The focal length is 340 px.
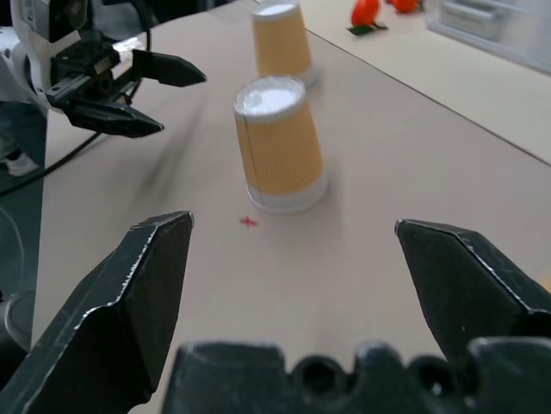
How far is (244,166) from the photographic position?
0.894 ft

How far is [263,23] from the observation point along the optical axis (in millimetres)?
360

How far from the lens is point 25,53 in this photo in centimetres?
26.3

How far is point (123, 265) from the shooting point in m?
0.065

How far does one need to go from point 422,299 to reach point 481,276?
0.026m

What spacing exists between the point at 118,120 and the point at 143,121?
18 mm

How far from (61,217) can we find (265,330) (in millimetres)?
232

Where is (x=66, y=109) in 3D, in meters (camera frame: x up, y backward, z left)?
(0.070, -0.248, 0.150)

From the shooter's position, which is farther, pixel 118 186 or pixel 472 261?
pixel 118 186

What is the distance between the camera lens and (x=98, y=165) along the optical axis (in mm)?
367

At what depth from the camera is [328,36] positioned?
19.58 inches

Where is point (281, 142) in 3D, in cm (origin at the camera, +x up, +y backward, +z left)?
(4.3, -23.8, -0.7)

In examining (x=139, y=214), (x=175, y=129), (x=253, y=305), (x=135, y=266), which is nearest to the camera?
(x=135, y=266)

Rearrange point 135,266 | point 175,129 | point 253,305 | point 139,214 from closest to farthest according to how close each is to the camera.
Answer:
point 135,266 < point 253,305 < point 139,214 < point 175,129

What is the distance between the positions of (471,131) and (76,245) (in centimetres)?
36.4

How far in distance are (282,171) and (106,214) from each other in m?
0.176

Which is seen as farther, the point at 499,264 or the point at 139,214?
the point at 139,214

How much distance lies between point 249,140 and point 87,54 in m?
0.148

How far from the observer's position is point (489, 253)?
0.070m

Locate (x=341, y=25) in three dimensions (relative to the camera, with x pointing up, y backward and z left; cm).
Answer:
(27.2, -51.6, -10.7)

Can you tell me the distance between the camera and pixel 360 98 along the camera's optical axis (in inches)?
14.71

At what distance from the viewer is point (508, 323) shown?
0.199ft

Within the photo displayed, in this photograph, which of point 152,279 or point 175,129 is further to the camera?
point 175,129
